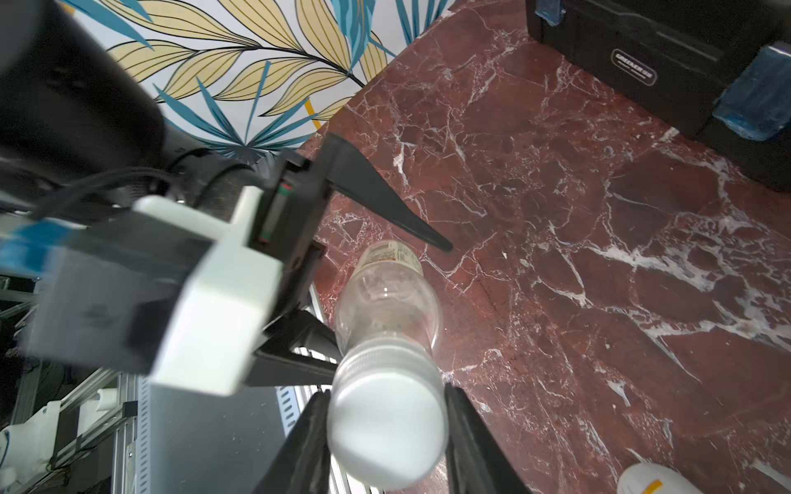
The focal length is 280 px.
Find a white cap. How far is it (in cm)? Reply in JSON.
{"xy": [388, 414], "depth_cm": 8.4}
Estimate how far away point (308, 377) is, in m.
0.143
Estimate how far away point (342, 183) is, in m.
0.137
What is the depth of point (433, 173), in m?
0.479
